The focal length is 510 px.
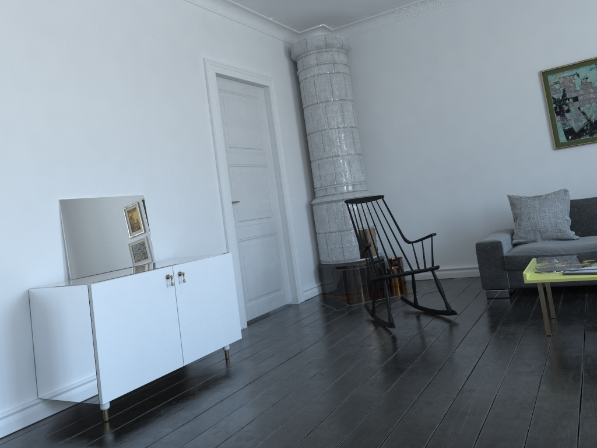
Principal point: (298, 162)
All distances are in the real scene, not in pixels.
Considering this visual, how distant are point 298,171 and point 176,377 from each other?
2984 mm

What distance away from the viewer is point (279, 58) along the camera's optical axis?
5969 mm

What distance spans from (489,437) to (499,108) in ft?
13.4

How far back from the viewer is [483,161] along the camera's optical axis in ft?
18.1

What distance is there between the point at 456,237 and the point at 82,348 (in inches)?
162

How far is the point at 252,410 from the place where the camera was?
2.59 m

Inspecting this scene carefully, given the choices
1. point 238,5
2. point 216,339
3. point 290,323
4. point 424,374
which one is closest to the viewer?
point 424,374

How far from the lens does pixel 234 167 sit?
4.96 meters

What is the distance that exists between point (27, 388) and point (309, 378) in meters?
1.59

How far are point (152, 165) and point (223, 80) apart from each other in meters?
1.41

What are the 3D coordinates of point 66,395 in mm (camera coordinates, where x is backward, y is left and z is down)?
(-2783, 1259, 1262)

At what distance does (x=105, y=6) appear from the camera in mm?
3828

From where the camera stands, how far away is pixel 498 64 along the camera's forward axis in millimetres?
5446

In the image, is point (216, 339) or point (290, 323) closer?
point (216, 339)

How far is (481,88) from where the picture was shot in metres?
5.53

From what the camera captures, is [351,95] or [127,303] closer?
[127,303]

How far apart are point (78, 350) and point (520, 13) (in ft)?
16.6

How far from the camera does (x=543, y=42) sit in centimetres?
523

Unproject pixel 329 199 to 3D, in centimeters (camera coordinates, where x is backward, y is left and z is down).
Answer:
(-566, -34, 41)

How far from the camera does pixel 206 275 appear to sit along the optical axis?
11.4 ft

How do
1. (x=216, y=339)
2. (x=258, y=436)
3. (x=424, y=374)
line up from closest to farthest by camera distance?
(x=258, y=436) → (x=424, y=374) → (x=216, y=339)

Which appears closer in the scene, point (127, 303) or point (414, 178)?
point (127, 303)

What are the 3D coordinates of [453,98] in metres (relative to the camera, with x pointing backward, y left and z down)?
(-5.68, -1.72, -0.71)
